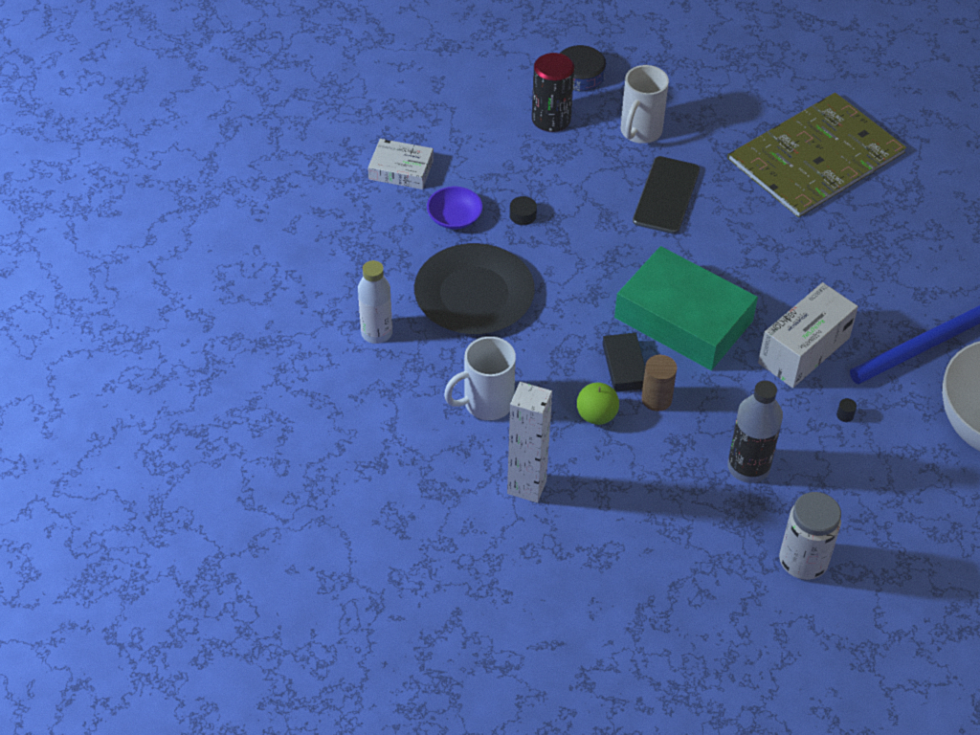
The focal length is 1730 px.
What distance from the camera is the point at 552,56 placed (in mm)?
2803

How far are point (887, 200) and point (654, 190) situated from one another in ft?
1.24

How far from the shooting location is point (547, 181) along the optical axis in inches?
110.14

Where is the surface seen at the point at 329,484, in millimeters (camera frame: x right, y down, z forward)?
(-225, 165, 2422)

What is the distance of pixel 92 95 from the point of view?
9.552 feet

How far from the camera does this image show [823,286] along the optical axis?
100.92 inches

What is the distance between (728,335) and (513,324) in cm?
32.4

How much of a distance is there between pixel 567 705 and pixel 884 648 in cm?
42.9

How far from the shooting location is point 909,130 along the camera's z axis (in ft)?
9.45

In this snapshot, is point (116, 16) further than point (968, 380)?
Yes

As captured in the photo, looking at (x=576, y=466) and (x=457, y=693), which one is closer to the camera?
(x=457, y=693)

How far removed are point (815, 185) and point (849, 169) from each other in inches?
2.70

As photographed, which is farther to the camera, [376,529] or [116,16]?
[116,16]

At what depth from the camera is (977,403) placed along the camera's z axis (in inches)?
99.07

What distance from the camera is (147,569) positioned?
233.2 cm

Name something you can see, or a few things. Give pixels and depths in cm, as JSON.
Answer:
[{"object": "jar", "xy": [811, 535], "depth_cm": 225.2}, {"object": "plate", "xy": [474, 288], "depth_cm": 264.7}]

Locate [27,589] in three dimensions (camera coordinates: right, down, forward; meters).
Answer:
(-0.620, 0.297, 2.311)

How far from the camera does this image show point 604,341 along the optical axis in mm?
2564
